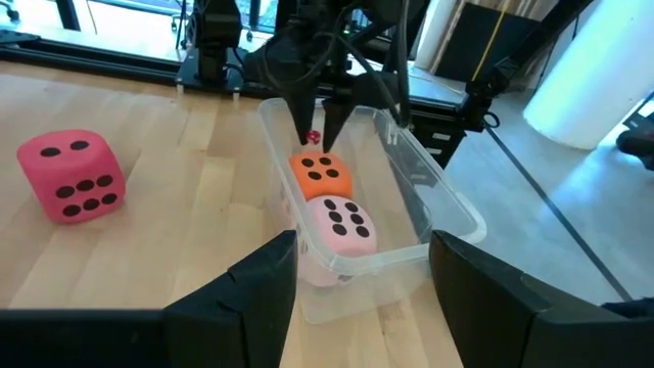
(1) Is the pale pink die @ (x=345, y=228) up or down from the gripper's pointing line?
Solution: Down.
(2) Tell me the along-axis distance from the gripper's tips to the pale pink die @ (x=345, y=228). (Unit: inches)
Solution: 9.2 inches.
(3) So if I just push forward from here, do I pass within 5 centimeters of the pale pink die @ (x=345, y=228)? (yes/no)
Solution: No.
